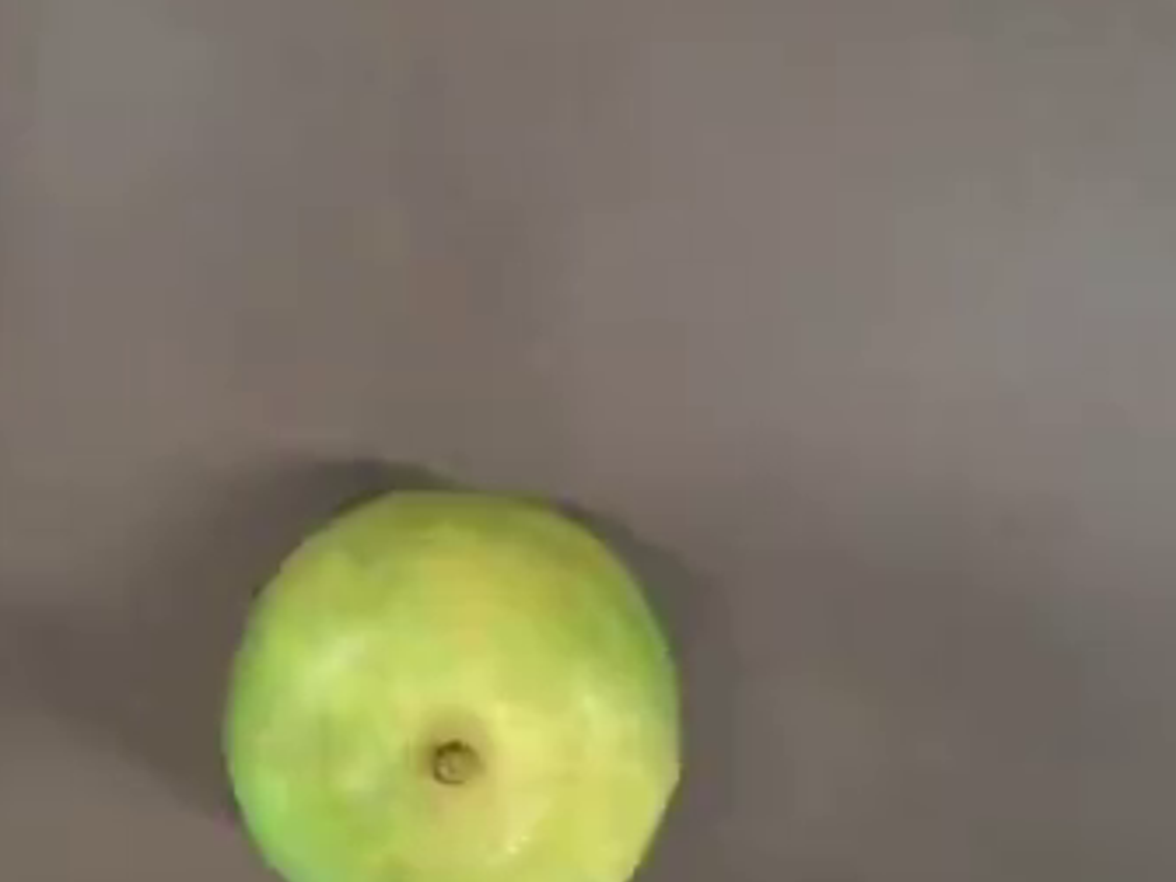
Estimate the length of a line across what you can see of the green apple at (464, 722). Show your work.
Real span ≈ 7.6 cm
Endpoints: (225, 722), (677, 722)
Span in pixels = 677 − 225 = 452 px
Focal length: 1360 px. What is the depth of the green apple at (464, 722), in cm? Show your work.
Depth = focal length × real span ÷ span in pixels = 1360 × 7.6 ÷ 452 = 22.9 cm
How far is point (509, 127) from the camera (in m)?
0.261
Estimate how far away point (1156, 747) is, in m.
0.286
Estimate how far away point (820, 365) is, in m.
0.270
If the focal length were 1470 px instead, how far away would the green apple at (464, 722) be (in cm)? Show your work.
Depth = focal length × real span ÷ span in pixels = 1470 × 7.6 ÷ 452 = 24.7 cm
